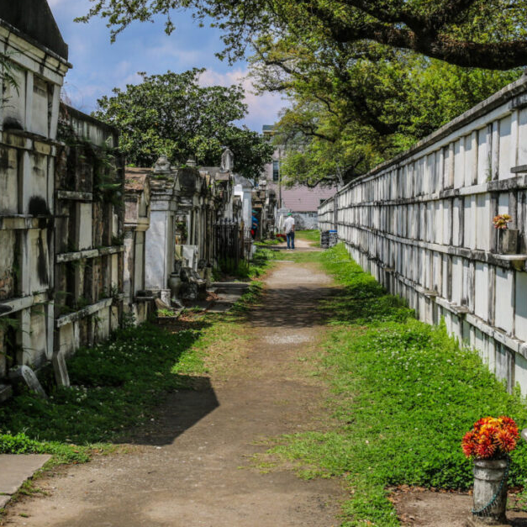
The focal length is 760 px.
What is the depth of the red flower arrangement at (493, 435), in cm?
461.7
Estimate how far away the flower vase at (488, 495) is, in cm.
455.1
